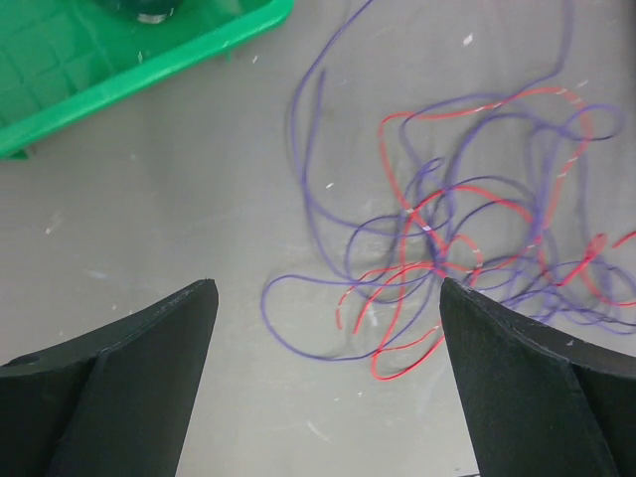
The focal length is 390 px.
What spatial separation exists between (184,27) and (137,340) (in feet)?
0.82

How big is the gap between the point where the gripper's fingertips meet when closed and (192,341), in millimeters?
51

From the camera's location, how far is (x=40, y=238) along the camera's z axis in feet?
0.90

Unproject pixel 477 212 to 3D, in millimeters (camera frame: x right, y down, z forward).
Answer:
(133, -23, 333)

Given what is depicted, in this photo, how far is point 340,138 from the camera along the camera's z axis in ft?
0.99

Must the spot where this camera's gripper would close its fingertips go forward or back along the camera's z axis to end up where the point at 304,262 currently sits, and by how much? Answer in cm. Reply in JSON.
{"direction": "forward", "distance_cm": 16.4}

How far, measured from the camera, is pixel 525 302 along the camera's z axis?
1.175ft

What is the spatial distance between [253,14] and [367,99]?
0.11 meters

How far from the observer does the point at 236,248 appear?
301 mm

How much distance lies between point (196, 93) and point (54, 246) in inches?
5.91

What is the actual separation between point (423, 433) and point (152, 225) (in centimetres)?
30.4

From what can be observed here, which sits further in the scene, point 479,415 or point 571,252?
point 571,252

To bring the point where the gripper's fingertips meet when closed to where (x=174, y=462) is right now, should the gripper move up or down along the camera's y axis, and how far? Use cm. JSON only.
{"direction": "down", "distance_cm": 4.6}

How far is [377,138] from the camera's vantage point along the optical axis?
30.6cm

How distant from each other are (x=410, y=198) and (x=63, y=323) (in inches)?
11.24

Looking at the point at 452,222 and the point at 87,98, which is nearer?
the point at 87,98

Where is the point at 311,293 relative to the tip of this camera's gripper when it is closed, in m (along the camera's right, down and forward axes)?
(-0.010, 0.026, 0.169)

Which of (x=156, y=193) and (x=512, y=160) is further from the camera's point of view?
(x=512, y=160)

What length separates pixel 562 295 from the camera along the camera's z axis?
14.35 inches

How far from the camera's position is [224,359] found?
31.5 cm

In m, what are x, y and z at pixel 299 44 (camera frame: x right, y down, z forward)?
(-0.017, -0.143, 0.283)

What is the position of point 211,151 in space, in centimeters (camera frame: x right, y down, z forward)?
(-8.2, -6.4, 28.5)

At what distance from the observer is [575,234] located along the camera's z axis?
355 millimetres

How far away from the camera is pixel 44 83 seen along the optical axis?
25.6cm

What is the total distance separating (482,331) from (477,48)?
280 millimetres

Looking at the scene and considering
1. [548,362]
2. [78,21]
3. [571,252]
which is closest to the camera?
[548,362]

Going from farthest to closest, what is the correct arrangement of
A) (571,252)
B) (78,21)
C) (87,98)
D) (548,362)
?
(571,252), (78,21), (87,98), (548,362)
